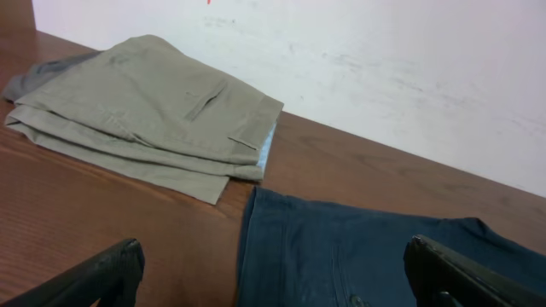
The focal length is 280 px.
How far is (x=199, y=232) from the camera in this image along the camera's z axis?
0.950 feet

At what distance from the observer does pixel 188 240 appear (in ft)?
0.910

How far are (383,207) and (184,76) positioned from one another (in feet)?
1.248

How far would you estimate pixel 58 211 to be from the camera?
0.858 ft

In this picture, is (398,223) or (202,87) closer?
(398,223)

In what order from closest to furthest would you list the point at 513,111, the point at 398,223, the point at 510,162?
the point at 398,223 < the point at 513,111 < the point at 510,162

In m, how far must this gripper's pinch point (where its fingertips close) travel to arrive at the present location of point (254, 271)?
0.193

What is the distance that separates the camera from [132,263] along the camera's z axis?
0.294 feet

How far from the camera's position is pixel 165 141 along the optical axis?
1.168 ft

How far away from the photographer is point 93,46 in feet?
1.908

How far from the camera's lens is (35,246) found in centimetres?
22.9

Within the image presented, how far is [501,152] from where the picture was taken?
60.0cm

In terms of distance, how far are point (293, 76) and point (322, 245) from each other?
1.168 ft

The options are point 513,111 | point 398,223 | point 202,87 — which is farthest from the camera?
point 513,111

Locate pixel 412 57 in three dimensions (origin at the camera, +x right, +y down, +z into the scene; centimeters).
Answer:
(26.0, -18.3, 52.1)

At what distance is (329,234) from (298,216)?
0.145 ft

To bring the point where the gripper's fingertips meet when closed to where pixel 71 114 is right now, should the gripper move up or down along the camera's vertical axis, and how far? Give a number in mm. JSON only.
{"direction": "up", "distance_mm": 80}

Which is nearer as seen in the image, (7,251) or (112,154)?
(7,251)

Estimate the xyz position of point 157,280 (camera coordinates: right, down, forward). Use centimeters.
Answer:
(-10.1, 10.9, 23.7)

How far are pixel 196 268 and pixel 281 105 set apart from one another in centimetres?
31.2

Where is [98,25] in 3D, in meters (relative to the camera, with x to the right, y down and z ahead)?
(-0.358, -0.261, 0.555)

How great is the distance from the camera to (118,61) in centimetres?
42.1

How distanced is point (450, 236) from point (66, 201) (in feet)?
1.633

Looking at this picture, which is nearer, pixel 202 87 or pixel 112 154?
pixel 112 154

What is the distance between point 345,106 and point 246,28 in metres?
0.250

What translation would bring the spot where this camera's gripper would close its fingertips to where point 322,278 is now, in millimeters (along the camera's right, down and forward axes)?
(49, 95, 190)

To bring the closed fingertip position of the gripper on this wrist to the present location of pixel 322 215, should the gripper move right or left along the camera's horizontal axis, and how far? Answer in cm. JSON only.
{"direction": "right", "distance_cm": 6.4}
